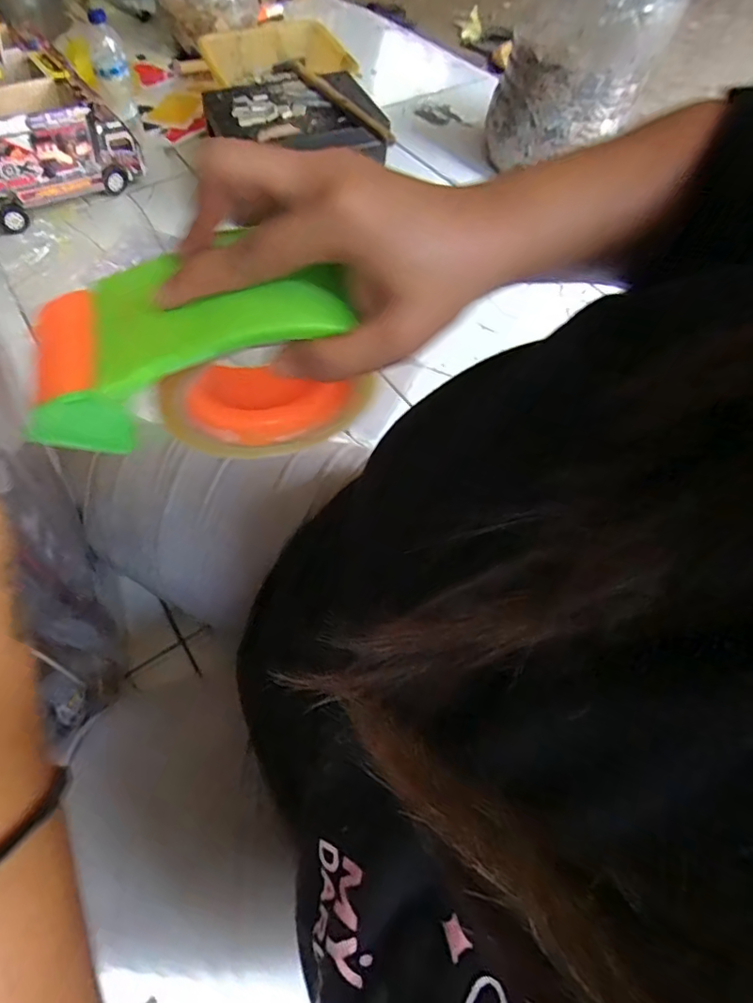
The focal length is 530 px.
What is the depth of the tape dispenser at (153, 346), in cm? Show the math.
Opposite edges: (35, 377), (372, 381)
Actual size ~ 14.6 cm
Size in the image = sqrt((372 - 35)**2 + (381 - 377)**2) = 337 px
Distance = focal length * actual size / size in the image = 530 * 14.6 / 337 = 23.0 cm
